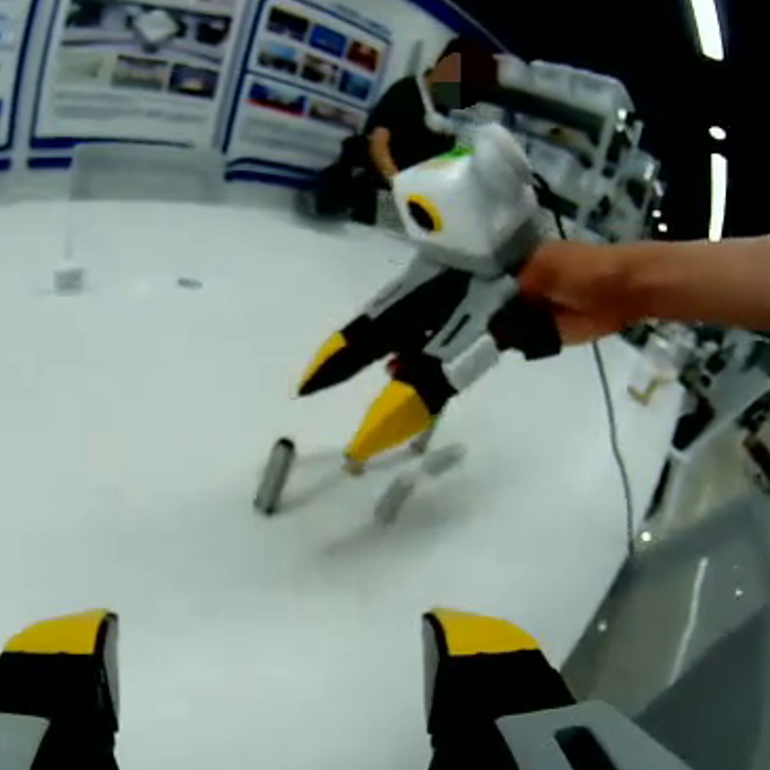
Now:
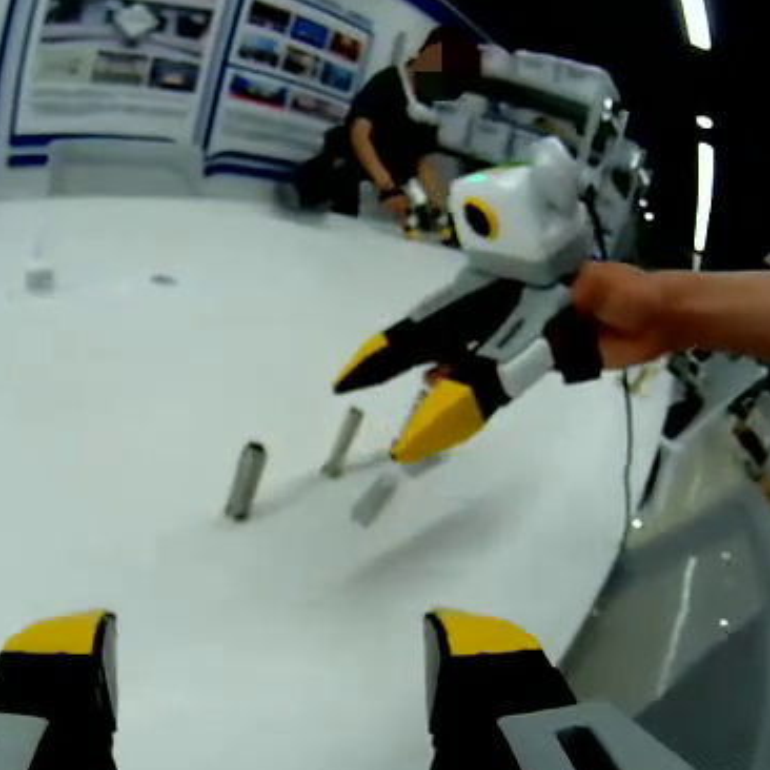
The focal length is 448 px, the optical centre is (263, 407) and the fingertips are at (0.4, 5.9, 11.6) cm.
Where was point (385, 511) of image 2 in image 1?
[403, 508]
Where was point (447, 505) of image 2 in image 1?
[463, 504]
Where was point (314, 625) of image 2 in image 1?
[319, 622]
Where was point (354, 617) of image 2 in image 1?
[362, 614]
